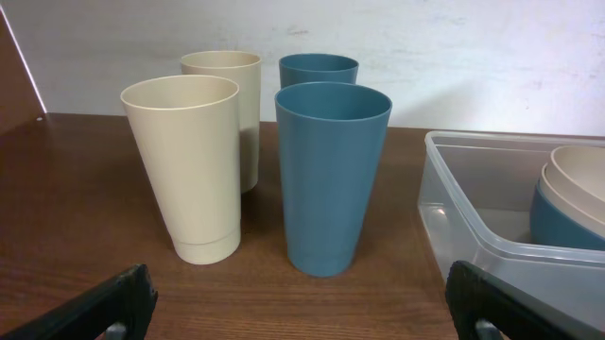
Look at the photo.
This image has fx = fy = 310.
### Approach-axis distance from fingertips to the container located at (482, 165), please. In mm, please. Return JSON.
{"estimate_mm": 259}

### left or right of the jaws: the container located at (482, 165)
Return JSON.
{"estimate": "right"}

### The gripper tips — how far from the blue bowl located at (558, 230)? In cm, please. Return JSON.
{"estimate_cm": 30.7}

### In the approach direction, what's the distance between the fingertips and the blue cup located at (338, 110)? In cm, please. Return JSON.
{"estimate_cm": 20.5}

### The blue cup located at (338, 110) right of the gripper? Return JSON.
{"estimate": true}

